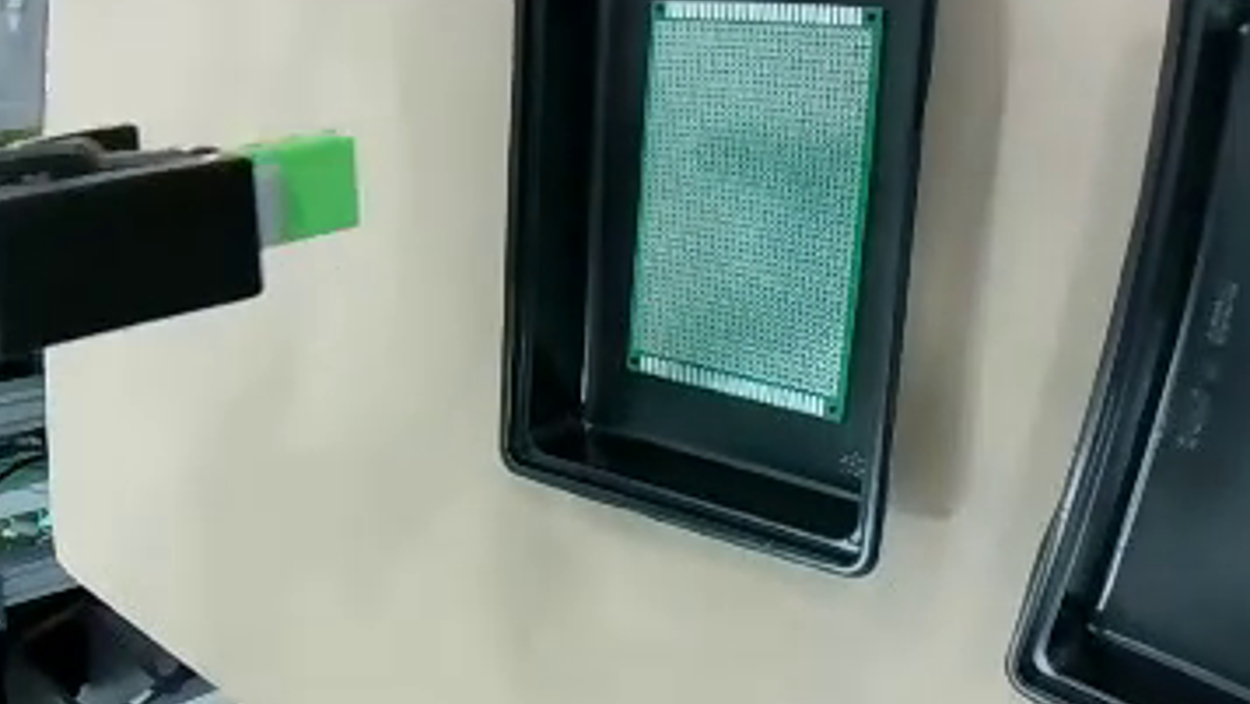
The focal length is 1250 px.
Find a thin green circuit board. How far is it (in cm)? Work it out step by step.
Location: (758, 85)
Opposite edges: (736, 396), (768, 5)
Size in the image = sqrt((768 - 736)^2 + (396 - 5)^2) = 392 px
Actual size ≈ 12.0 cm
Distance = focal length * actual size / size in the image = 1250 * 12.0 / 392 = 38.3 cm
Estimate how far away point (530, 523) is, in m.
0.457
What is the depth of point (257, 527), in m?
0.579
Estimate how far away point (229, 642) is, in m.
0.620
